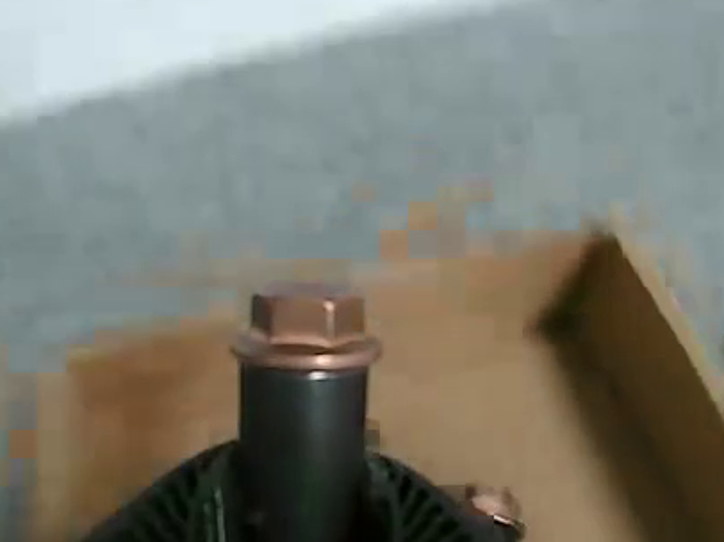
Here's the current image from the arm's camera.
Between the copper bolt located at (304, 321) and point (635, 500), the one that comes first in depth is the copper bolt located at (304, 321).
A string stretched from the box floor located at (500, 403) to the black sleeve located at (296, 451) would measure 12 cm.
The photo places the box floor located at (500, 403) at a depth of 22 cm.
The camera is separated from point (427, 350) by 23 cm.
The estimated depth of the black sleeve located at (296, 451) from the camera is 11 cm.
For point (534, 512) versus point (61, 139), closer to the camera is point (534, 512).
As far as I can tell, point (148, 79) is 34 cm from the camera.
